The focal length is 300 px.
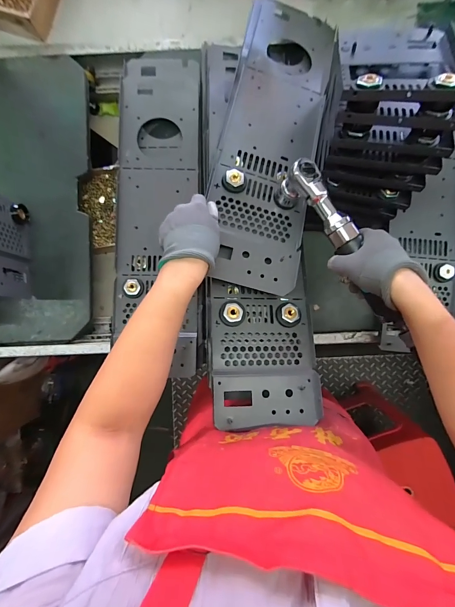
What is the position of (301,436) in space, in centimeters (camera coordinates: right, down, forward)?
(7.8, 14.0, 31.8)

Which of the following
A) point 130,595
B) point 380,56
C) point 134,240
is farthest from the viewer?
point 134,240

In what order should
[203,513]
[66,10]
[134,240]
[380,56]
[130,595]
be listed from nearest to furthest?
[130,595]
[203,513]
[380,56]
[134,240]
[66,10]

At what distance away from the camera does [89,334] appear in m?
0.670

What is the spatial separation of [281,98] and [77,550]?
25.75 inches

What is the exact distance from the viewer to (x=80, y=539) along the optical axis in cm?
20.8

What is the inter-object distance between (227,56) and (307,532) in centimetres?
75.5

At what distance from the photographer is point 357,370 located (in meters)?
1.340

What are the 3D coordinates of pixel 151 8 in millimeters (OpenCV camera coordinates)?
(-164, -639, 664)

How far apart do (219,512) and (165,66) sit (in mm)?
767

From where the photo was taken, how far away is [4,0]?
62.0 centimetres

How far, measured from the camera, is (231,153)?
1.601 feet

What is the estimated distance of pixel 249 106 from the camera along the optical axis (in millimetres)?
512

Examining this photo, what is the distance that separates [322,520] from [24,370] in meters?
0.740

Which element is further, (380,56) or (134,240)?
(134,240)

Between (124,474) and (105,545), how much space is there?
0.094m

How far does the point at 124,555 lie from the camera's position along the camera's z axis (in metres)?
0.201

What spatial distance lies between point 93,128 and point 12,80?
18.0 cm

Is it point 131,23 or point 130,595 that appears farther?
point 131,23

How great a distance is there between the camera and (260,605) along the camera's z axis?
7.09 inches

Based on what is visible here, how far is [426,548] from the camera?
220 mm

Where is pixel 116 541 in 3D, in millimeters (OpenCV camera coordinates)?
(-77, 164, 206)

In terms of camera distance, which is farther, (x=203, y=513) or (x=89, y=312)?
(x=89, y=312)
